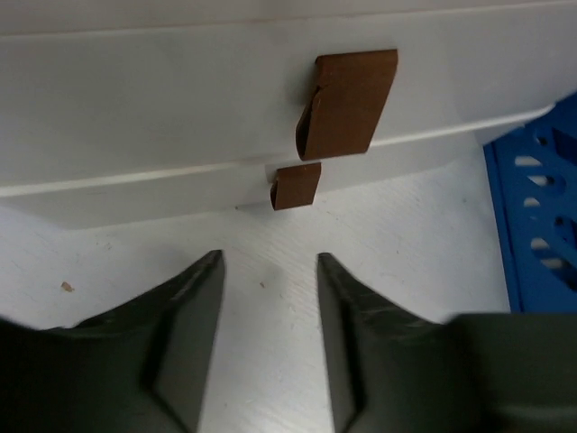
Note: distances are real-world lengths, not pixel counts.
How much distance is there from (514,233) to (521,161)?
4.6 centimetres

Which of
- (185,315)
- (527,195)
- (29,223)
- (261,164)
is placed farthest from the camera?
(527,195)

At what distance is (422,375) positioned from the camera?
0.04m

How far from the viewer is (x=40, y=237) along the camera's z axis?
19.2cm

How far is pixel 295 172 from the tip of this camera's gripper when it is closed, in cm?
3.8

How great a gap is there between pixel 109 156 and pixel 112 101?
0.107 feet

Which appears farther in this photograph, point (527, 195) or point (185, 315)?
point (527, 195)

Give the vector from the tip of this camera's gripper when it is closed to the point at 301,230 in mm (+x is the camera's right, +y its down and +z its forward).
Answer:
(17, -10, 66)

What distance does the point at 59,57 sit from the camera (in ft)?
0.22

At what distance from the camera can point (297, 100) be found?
0.320ft

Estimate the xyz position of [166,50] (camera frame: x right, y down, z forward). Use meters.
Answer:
(-0.023, -0.033, 0.069)

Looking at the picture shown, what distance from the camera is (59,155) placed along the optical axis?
0.343ft

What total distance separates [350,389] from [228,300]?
0.14 meters

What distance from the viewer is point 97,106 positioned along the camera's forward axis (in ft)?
0.27

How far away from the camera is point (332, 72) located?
0.08 metres

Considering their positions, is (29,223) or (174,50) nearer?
(174,50)

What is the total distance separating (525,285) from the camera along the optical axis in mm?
216

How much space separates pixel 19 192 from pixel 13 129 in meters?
0.04

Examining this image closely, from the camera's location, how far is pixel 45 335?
4.2 cm

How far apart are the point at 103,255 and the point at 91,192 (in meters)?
0.07

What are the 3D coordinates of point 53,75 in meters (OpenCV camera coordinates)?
(-0.046, -0.029, 0.071)

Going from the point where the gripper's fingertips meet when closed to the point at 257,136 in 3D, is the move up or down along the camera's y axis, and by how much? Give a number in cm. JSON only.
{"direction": "up", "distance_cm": 4.4}

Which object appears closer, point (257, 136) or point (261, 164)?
point (257, 136)

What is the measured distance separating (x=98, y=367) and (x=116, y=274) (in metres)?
0.16

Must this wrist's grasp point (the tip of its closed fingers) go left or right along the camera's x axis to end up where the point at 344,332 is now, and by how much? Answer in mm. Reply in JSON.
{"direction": "right", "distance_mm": 19}

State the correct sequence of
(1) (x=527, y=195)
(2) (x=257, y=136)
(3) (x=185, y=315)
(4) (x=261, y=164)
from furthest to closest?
(1) (x=527, y=195)
(4) (x=261, y=164)
(2) (x=257, y=136)
(3) (x=185, y=315)

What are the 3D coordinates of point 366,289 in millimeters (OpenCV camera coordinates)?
(24, 20, 101)
